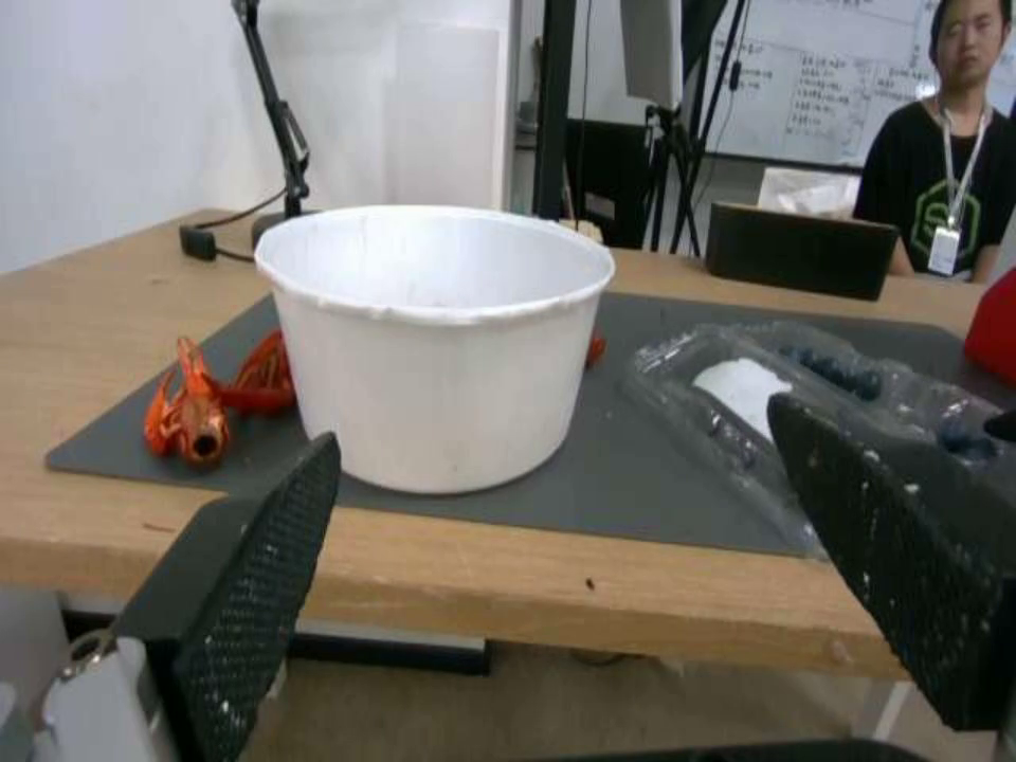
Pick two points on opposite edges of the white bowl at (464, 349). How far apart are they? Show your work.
True size ≈ 16.8 cm
Endpoints: (288, 349), (586, 349)
Apparent size = 586 − 288 = 298 px
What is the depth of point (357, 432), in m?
0.277
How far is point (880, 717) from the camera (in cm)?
100.7
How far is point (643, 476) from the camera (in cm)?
32.4
